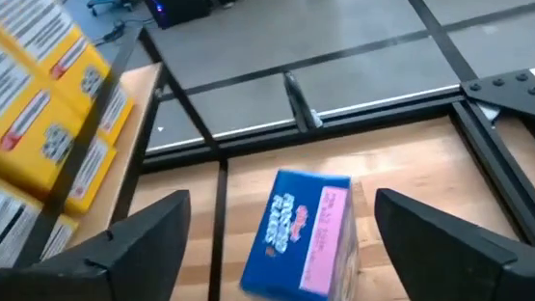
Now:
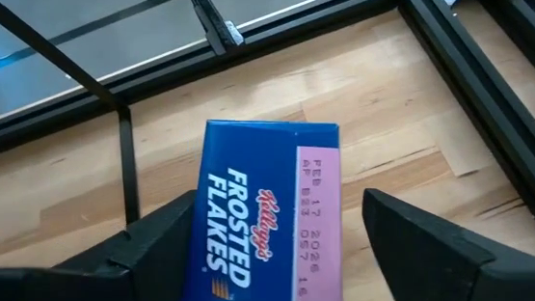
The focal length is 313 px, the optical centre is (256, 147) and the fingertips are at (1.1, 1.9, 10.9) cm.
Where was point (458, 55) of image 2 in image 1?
[493, 158]
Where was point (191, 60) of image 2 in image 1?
[280, 133]
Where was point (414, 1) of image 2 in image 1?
[460, 113]
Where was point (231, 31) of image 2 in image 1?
[314, 117]
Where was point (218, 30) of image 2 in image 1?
[305, 114]
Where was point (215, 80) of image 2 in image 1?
[296, 150]
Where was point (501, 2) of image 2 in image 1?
out of view
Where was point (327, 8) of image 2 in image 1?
[390, 109]
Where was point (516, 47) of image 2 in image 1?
out of view
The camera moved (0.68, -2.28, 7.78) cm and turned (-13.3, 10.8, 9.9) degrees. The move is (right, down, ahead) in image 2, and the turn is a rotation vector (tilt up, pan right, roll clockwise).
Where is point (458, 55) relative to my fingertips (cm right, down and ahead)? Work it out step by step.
In image 1: (493, 158)
Lens distortion: small
Corrected for the turn = (493, 158) rotated by (13.3, -10.8, -9.9) degrees = (409, 54)
Disparity in x = 409 - 458 = -49 px
Pixels from centre = 409 - 256 = 153 px
Depth = (focal length · move right - pixels from centre · move ahead) / disparity = (313 · 0.68 - 153 · 7.78) / (-49) = (212.84 - 1190.34) / (-49) = -977.5 / (-49) = 19.9 cm
Right of the camera = (x - centre x) · depth / focal length = (458 - 256) · 19.9 / 313 = 12.8 cm
Down from the camera = (y - centre y) · depth / focal length = (55 - 147) · 19.9 / 313 = -5.8 cm
From the fingertips = (right, down, depth) - fingertips = (12.8, -5.8, 19.9) - (1.1, 1.9, 10.9) = (11.7, -7.7, 9.0) cm
Would the fingertips close on that exact spot? no
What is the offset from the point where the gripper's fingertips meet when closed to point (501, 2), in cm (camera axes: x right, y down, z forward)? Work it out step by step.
In image 1: out of view, so can't triangulate
Depth by eye ≈ 22.1 cm
Right of the camera ≈ 17.5 cm
Down from the camera ≈ -10.4 cm
From the fingertips = (right, down, depth) - fingertips = (17.5, -10.4, 22.1) - (1.1, 1.9, 10.9) = (16.4, -12.3, 11.2) cm
Would the fingertips close on that exact spot? no
